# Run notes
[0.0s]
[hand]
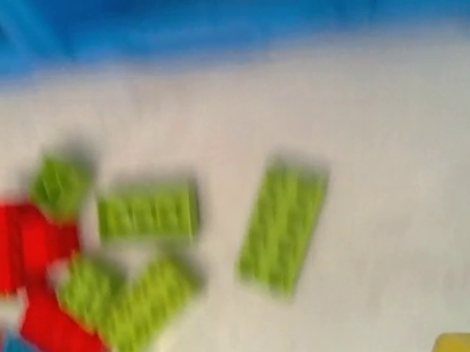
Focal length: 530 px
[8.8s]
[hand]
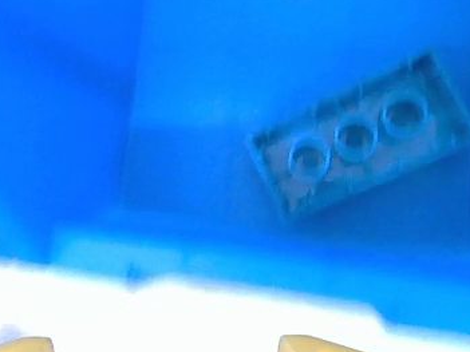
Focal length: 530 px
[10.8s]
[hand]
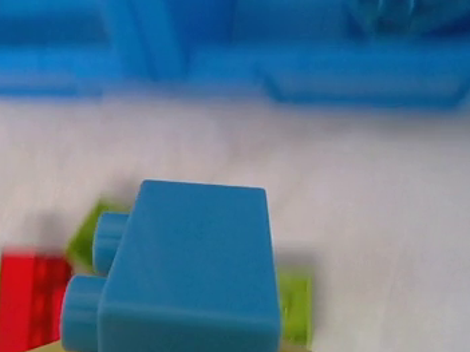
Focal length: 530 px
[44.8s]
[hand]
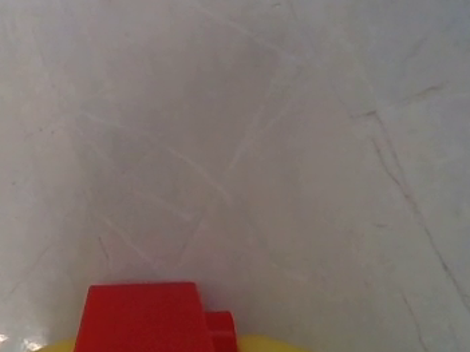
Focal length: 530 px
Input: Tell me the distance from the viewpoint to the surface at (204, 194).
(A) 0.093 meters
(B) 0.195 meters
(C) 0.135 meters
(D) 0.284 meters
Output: (A) 0.093 meters
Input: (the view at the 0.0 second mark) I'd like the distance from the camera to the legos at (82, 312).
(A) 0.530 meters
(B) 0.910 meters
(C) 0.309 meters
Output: (C) 0.309 meters
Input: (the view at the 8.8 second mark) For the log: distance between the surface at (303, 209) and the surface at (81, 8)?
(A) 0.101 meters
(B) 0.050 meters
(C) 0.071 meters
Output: (A) 0.101 meters
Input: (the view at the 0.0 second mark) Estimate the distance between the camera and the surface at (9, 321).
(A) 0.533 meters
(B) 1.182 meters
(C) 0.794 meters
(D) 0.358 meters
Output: (D) 0.358 meters
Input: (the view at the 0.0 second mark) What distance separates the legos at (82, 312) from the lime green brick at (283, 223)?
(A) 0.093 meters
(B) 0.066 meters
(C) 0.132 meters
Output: (C) 0.132 meters
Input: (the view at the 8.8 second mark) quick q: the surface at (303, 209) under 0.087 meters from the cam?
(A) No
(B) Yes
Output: (A) No
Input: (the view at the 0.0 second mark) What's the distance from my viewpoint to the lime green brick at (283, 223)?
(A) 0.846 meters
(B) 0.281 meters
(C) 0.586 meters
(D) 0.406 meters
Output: (B) 0.281 meters
